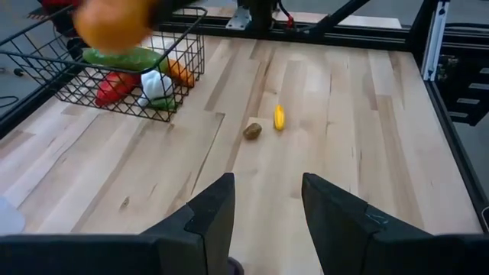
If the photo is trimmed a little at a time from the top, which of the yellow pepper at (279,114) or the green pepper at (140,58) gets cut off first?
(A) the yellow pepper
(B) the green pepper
(B)
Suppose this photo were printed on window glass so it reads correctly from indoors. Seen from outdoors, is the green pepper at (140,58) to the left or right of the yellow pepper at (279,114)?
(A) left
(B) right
(B)
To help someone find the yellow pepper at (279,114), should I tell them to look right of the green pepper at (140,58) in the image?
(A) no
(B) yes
(B)
